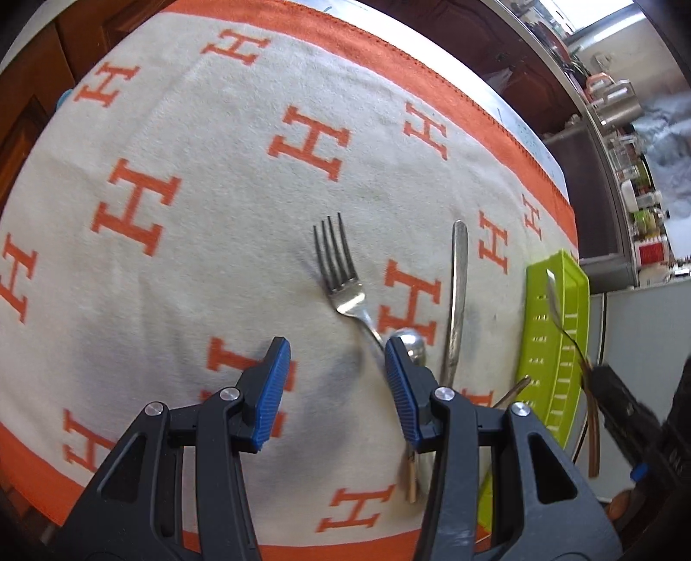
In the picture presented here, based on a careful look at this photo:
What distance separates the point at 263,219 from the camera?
13.5 cm

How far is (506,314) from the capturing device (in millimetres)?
203

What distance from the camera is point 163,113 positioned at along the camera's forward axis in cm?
11.6

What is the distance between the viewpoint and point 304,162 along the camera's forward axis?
148 millimetres

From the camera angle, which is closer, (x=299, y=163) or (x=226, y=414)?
(x=226, y=414)

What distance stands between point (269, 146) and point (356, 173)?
0.187ft

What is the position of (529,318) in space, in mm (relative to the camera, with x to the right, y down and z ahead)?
(188, 46, 211)

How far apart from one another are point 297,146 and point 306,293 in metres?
0.088

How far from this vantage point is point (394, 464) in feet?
0.470

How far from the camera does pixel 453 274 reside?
7.10 inches

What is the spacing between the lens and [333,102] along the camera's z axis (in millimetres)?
163

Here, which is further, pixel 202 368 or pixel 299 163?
pixel 299 163

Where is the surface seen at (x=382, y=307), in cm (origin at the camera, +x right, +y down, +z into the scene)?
(2.6, 2.1, 15.4)

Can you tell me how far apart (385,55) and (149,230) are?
0.845 feet

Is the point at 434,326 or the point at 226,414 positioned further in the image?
the point at 434,326

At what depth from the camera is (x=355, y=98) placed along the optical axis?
17.1 cm

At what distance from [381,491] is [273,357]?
0.443 ft

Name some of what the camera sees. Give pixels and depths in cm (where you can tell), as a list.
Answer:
- small metal spoon (410, 341)
- knife (458, 294): 18.0 cm
- fork (341, 276): 14.6 cm
- tray (557, 337): 17.2 cm
- H-patterned cloth (173, 259): 11.4 cm
